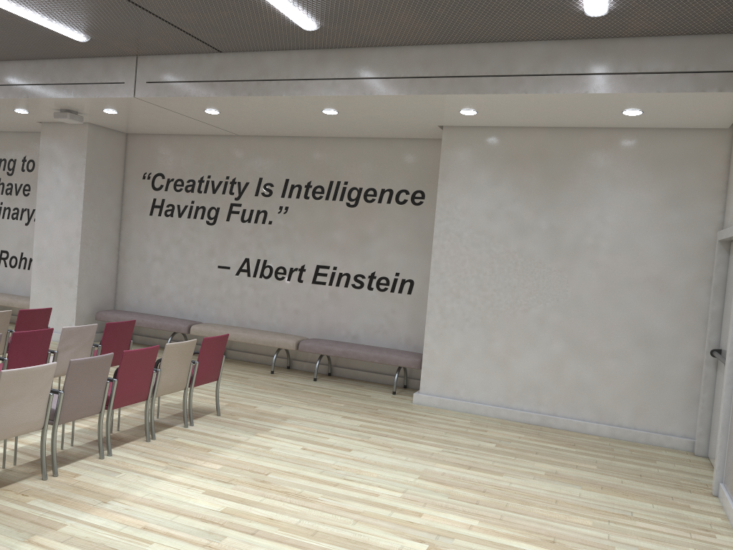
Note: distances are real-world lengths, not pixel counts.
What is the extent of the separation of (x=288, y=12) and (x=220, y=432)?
3985 mm

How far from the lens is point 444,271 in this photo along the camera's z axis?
7.94 m

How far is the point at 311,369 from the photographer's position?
9.49 m

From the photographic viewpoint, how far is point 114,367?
8.64 metres

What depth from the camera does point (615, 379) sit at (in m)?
7.23

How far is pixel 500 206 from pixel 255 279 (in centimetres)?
410

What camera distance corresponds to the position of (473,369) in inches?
308

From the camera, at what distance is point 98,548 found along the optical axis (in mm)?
3747

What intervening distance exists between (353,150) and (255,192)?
172 cm

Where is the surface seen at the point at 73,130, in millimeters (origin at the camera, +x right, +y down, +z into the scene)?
(-4660, -2302, 10092)

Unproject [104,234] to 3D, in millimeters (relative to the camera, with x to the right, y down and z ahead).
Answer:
(-4336, -680, 10519)

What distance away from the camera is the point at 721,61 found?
547 centimetres

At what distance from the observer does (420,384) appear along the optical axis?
8.06m

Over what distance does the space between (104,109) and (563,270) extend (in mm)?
6451

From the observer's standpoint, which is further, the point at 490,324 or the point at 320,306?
the point at 320,306

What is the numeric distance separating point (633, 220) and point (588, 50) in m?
2.17

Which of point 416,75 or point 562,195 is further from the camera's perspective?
point 562,195

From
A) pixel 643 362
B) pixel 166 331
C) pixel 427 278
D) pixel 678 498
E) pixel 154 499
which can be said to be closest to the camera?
pixel 154 499

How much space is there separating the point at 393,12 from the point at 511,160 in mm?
2683

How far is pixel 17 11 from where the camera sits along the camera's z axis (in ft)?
20.8

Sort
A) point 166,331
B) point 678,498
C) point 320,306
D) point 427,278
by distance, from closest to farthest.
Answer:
1. point 678,498
2. point 427,278
3. point 320,306
4. point 166,331

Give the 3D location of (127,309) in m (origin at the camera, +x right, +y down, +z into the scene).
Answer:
(-4.06, 0.57, 10.79)

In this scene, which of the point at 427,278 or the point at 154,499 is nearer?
the point at 154,499
